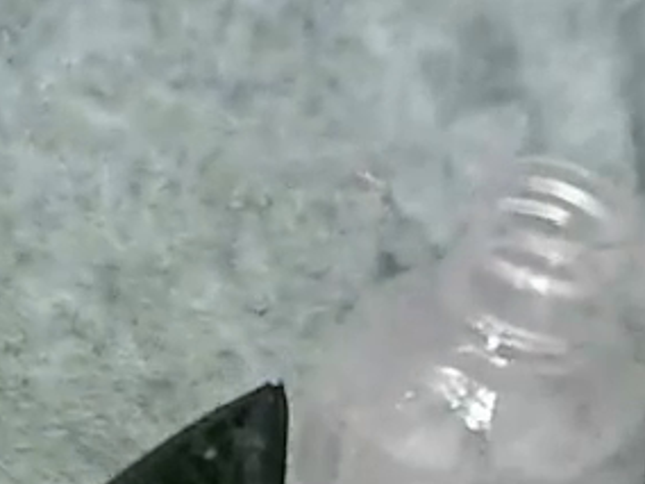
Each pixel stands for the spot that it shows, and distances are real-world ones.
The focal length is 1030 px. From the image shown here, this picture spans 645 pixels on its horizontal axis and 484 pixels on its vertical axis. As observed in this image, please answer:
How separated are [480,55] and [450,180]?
1.8 cm

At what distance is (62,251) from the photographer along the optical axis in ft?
0.491

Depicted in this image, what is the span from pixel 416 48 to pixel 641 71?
0.089 feet

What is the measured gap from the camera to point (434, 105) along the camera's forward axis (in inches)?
5.07

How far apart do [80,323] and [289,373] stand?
3.3cm

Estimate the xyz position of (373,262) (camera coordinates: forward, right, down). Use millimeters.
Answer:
(143, 7, 3)

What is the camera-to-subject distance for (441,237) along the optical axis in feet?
0.456

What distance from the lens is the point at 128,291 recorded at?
0.152m

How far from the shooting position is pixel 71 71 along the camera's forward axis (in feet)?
0.438

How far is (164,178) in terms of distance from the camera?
0.461 ft

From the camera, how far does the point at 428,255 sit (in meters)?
0.141

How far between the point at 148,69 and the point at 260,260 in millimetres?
31

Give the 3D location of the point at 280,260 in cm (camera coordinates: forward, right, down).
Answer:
(14.5, -0.6, 0.3)

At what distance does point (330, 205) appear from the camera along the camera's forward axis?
0.456ft

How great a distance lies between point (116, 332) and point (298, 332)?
0.028 metres

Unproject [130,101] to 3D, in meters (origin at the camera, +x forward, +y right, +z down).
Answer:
(0.135, -0.025, -0.018)

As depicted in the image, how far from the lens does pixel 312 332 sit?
151 mm
